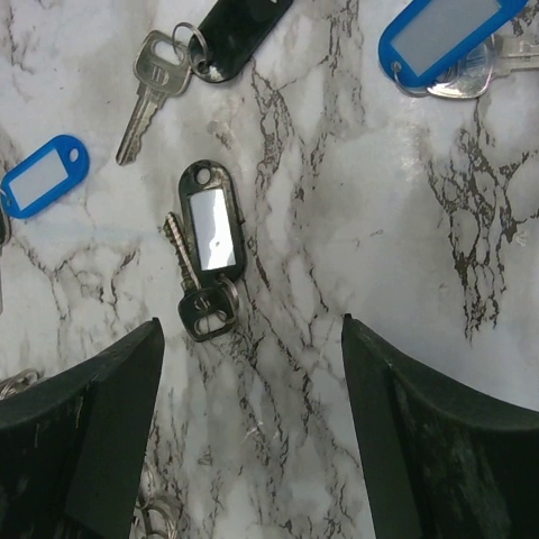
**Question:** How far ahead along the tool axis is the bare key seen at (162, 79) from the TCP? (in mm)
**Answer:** Approx. 85 mm.

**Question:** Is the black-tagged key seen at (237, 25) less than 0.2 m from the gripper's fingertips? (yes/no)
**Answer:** Yes.

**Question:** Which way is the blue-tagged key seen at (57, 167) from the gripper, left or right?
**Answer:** Left.

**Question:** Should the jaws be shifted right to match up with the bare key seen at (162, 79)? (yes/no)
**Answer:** No.

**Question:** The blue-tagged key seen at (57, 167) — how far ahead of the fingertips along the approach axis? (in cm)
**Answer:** Approx. 7.2 cm.

